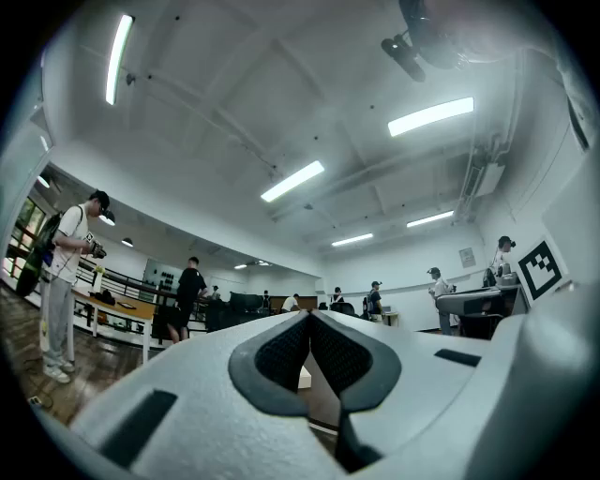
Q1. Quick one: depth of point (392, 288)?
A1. 12.9 feet

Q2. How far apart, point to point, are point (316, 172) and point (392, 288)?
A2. 13.5 feet

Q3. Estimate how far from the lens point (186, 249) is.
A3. 15.1 feet

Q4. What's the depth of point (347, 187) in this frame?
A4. 9.3 feet

